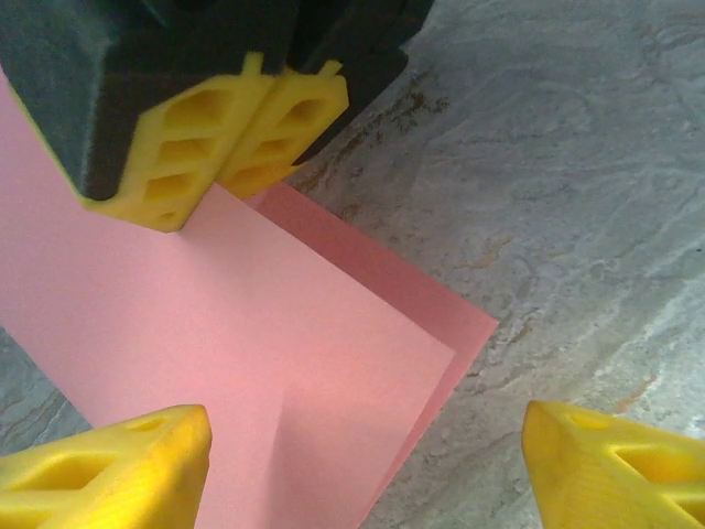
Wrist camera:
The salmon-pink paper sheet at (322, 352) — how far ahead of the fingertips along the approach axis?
0.007 m
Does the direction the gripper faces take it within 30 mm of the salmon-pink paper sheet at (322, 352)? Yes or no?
yes
